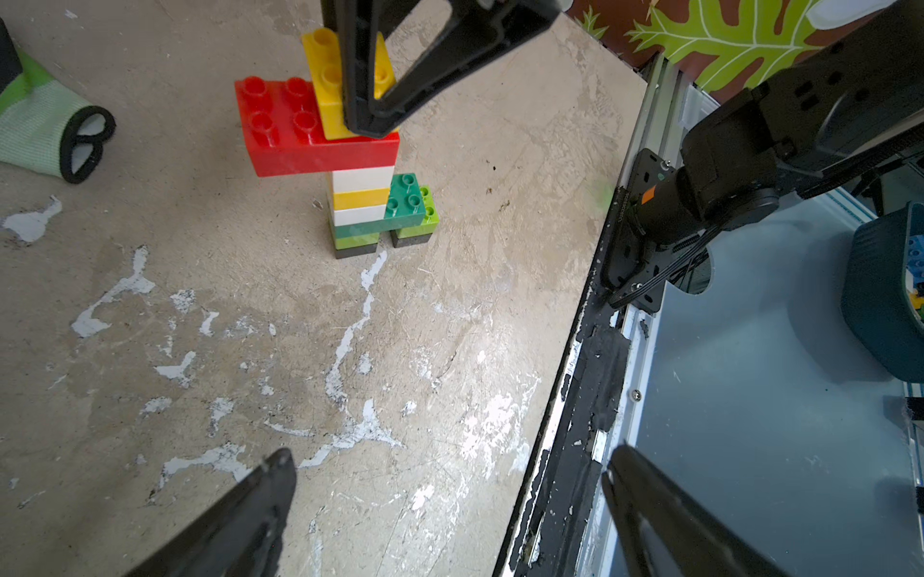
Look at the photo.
The side of the gripper that the yellow brick seen at (322, 46) is on is the left.
In the tool frame, the up-or-down offset from the tool line to the yellow brick seen at (322, 46) is 10.7 cm up.
The approach-axis offset between the TCP and the yellow brick seen at (322, 46) is 8.4 cm.
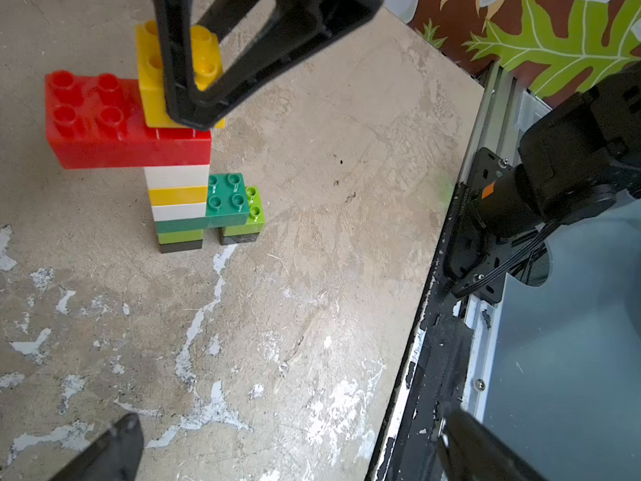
The side of the gripper that the yellow brick seen at (187, 194) is on is the left.
In the tool frame, the up-or-down offset from the tool line to the yellow brick seen at (187, 194) is 3.6 cm up.
The approach-axis offset between the TCP and the yellow brick seen at (187, 194) is 11.2 cm.
